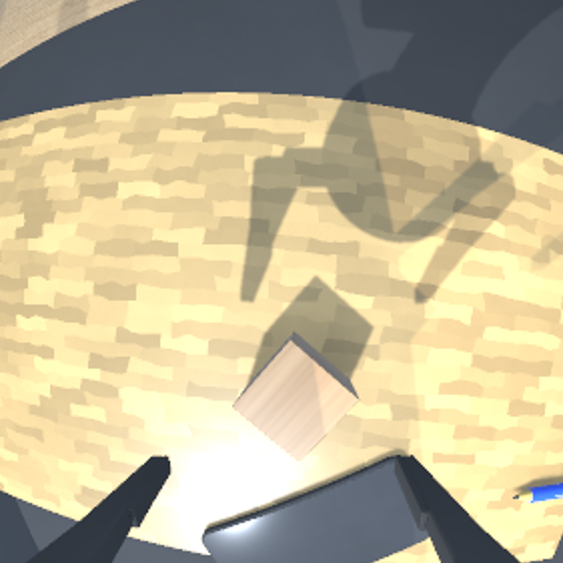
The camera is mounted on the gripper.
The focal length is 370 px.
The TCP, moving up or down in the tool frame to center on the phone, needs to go 4 inches down.
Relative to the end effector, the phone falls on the right.
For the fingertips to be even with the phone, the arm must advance 3 inches.
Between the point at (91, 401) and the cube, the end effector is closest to the cube.
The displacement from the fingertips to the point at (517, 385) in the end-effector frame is 6 inches right, 0 inches up and 4 inches forward.
